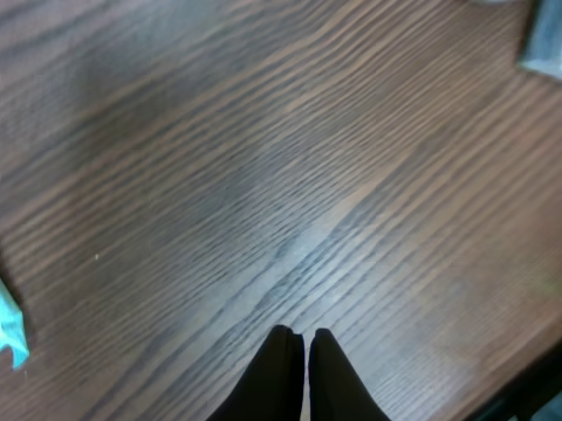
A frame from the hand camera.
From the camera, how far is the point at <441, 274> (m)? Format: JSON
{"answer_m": 0.215}
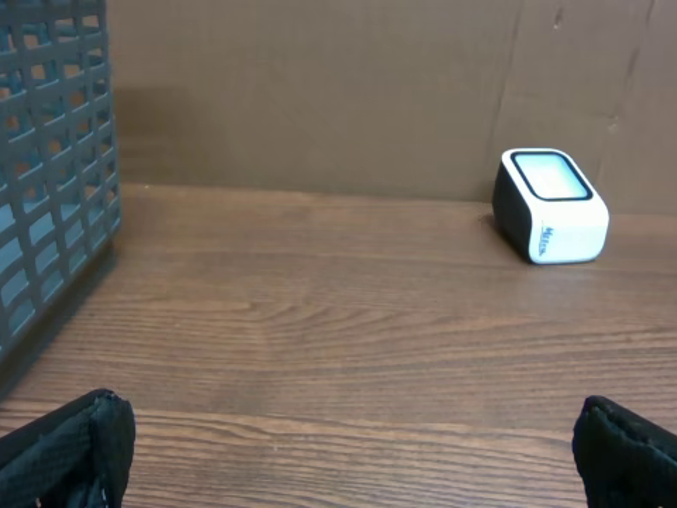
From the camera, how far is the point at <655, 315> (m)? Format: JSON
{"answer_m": 0.411}
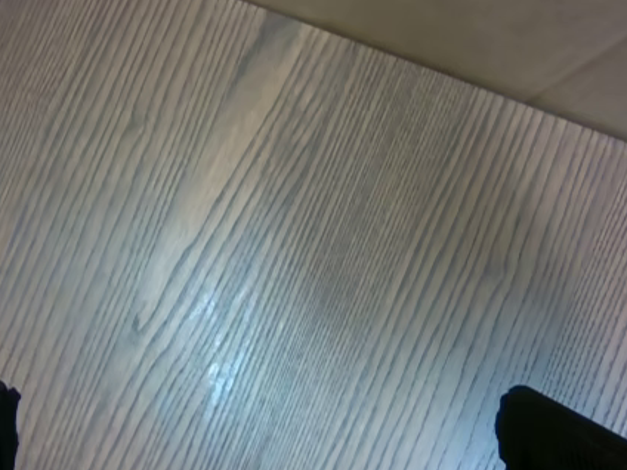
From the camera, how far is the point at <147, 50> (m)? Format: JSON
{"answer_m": 0.353}
